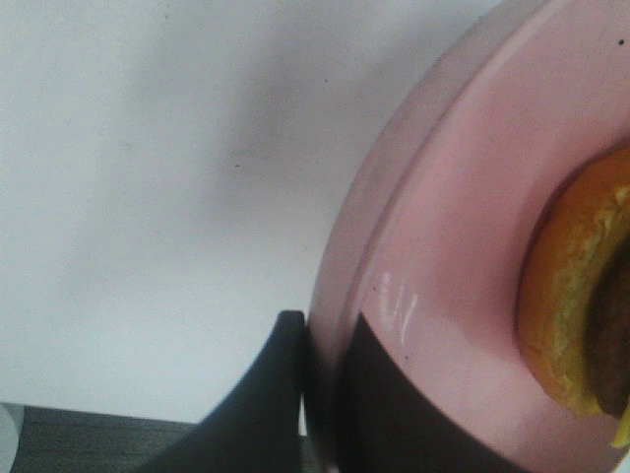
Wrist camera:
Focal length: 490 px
Q: Relative to the camera, is the burger near (576, 296) farther off than point (262, 190)? Answer yes or no.
A: no
Q: Compute the depth of point (354, 74) in camera coordinates.
A: 0.216 metres
Q: depth check: point (222, 296) vs point (533, 427), which is farther
A: point (222, 296)
Q: Find the distance between point (553, 235) and the camera.
A: 0.131 metres
